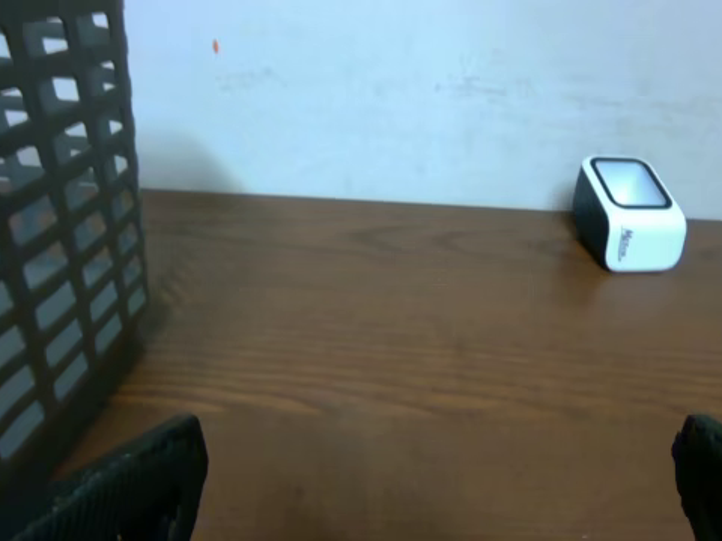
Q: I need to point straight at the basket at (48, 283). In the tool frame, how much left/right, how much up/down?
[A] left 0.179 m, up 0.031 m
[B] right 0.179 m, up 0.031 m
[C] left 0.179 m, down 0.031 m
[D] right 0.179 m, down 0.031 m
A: [C]
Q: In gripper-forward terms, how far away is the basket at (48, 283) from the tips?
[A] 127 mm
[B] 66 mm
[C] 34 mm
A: [A]
